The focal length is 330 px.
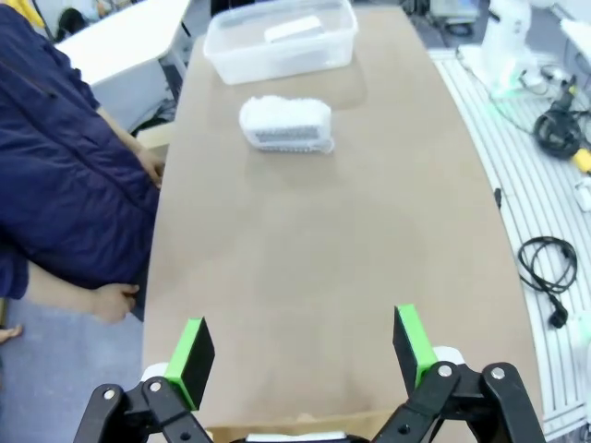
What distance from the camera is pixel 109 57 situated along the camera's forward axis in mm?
941

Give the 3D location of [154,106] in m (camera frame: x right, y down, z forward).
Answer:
(-1.022, -0.859, 2.140)

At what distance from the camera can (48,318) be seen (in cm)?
158.9

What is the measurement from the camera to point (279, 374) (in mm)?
434

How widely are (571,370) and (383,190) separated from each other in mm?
529

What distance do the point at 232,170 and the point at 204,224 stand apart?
0.379ft

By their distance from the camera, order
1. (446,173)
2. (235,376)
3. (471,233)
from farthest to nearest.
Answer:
1. (446,173)
2. (471,233)
3. (235,376)

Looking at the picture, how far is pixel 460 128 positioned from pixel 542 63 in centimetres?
67.2

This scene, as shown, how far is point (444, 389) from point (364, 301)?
1.276ft

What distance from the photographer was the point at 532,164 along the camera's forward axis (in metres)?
0.661

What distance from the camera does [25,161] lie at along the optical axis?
15.53 inches

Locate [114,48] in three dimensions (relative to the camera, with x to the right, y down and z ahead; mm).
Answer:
(-663, -648, 968)

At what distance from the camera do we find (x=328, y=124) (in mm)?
537

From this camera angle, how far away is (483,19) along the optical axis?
212.6 cm

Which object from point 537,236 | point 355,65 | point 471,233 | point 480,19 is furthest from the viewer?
point 480,19

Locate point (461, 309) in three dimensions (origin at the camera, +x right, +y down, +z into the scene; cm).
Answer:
(23.4, 11.9, 43.3)

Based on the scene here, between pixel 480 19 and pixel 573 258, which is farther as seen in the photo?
pixel 480 19

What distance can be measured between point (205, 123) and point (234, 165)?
14.8 centimetres

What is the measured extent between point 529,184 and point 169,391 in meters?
0.809

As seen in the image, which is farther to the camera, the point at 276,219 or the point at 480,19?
the point at 480,19

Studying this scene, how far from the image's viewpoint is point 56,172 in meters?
0.455

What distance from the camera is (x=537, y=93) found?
73.2cm

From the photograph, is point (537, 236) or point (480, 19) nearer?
point (537, 236)
